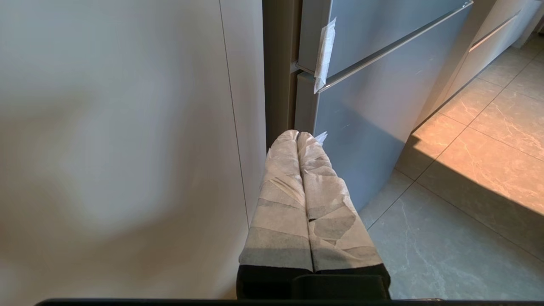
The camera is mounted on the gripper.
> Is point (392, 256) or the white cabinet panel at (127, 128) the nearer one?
the white cabinet panel at (127, 128)
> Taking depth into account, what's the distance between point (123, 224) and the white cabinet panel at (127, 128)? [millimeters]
approximately 162 mm
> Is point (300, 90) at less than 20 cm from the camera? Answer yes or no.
no
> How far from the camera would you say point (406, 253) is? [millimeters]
approximately 1060 mm
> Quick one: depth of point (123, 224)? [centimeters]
approximately 40.9 cm
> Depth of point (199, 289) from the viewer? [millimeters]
approximately 712 mm
